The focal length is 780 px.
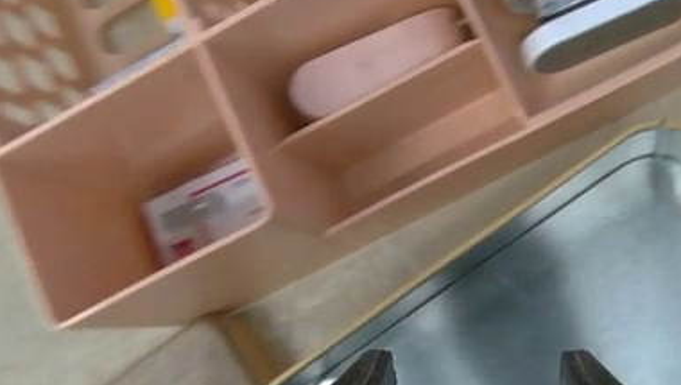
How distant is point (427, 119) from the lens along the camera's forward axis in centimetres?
30.1

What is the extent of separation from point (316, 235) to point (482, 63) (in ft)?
0.274

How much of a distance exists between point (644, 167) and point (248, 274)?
0.154 metres

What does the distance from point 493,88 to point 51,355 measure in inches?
8.94

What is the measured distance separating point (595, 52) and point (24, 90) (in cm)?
20.7

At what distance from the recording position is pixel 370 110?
0.275m

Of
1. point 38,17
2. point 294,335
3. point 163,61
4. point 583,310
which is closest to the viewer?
point 163,61

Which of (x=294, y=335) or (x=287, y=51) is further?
(x=294, y=335)

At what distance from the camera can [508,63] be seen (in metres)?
0.279

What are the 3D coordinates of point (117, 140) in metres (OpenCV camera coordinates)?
(-0.078, -0.017, 0.302)

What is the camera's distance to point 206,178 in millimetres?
334

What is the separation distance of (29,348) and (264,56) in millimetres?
187

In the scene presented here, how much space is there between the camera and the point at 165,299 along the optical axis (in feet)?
0.912

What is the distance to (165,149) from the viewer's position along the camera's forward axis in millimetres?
318

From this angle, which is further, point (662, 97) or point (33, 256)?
point (662, 97)

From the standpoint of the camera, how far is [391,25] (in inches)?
11.27

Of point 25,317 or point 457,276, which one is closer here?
point 457,276

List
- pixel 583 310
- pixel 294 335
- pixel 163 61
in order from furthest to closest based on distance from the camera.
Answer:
1. pixel 294 335
2. pixel 583 310
3. pixel 163 61

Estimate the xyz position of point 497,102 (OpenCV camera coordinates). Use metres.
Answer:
(0.061, -0.035, 0.301)

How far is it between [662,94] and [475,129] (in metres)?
0.073

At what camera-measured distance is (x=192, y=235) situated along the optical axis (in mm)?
331

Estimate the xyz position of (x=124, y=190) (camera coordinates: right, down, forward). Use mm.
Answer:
(-83, 0, 331)

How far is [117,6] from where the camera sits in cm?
37.6
